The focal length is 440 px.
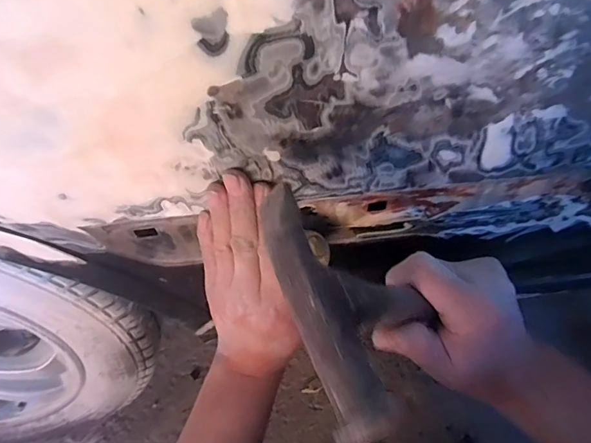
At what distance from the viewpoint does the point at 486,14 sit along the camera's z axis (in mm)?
211

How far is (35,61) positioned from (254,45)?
0.101m

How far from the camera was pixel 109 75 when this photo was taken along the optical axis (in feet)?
0.695

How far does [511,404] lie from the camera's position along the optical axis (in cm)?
27.0

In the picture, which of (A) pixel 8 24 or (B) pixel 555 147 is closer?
(A) pixel 8 24

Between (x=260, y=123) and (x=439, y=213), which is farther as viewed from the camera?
(x=439, y=213)

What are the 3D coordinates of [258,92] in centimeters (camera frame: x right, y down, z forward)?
(-1.9, -6.7, 22.8)

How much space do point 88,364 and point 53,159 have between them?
15.77 inches

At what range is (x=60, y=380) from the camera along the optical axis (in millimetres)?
609

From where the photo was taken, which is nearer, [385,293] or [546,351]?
[385,293]

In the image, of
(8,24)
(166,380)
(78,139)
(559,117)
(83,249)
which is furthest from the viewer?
(166,380)

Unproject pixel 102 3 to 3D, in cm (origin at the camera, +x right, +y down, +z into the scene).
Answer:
(-8.2, -9.3, 18.8)

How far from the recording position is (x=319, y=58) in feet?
0.713

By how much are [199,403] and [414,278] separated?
0.661ft

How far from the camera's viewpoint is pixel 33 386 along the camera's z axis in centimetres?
59.6

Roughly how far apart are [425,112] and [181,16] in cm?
13.9

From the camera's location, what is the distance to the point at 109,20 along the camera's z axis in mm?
193

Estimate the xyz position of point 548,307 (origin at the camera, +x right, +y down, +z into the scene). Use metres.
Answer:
(0.492, 0.166, 0.842)

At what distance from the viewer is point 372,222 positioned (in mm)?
333

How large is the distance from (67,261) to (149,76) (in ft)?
0.562

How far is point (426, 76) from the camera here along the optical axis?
0.762ft

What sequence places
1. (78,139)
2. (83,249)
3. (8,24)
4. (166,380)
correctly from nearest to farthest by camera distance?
(8,24) → (78,139) → (83,249) → (166,380)

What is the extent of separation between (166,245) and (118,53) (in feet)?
0.515
